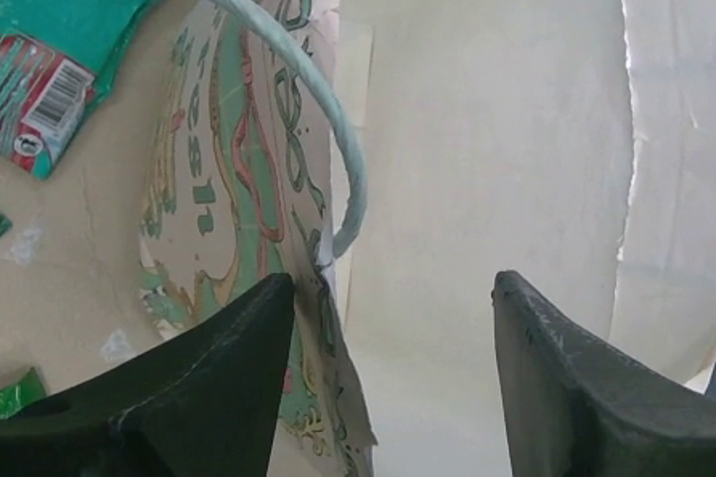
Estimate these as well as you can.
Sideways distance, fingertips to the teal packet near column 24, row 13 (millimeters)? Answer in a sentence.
Taken left-right from the claw, the teal packet near column 24, row 13 is located 171mm to the left.

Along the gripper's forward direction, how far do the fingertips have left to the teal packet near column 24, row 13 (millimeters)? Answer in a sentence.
Depth-wise, along the approach, the teal packet near column 24, row 13 lies in front of the fingers by 161mm.

